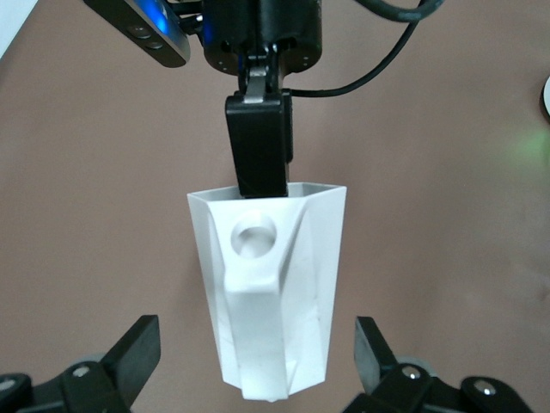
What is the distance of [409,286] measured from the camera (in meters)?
0.562

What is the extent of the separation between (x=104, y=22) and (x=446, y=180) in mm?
683

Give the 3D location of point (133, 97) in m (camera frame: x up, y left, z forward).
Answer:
(0.197, 0.253, 0.580)

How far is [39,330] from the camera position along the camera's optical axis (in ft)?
1.678

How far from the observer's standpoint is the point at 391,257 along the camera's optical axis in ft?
1.864

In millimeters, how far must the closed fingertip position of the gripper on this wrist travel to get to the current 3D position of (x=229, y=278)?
38

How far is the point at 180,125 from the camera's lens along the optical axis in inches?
22.76

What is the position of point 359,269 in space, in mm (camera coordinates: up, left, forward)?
(-100, -138, 561)

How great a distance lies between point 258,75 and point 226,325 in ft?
0.522

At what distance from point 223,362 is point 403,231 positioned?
0.437m

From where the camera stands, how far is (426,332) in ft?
1.814

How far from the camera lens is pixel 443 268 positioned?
0.572 meters

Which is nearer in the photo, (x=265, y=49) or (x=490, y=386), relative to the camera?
(x=490, y=386)

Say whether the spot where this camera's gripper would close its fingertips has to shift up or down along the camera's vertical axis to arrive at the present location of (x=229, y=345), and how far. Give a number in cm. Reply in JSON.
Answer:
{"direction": "down", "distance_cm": 2.8}

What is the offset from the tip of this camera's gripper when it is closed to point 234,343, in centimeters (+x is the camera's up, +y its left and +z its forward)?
(-2.0, 1.6, 4.0)

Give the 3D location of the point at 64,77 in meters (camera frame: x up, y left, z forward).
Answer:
(0.233, 0.374, 0.578)

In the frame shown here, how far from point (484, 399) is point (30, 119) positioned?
70.2 centimetres

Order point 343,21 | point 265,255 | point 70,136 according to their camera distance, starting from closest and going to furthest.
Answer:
point 265,255 < point 70,136 < point 343,21

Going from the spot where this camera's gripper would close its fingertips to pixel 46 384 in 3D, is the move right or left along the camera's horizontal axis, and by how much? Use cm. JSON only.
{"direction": "left", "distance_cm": 6.5}

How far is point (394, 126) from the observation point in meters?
0.606

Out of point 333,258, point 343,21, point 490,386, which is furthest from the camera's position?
point 343,21

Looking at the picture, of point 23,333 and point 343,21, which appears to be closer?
point 23,333

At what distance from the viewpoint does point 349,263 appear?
0.561 meters

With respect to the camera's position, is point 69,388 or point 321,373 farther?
point 321,373

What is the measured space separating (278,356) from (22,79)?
65.6cm

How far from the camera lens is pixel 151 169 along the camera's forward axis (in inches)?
22.15
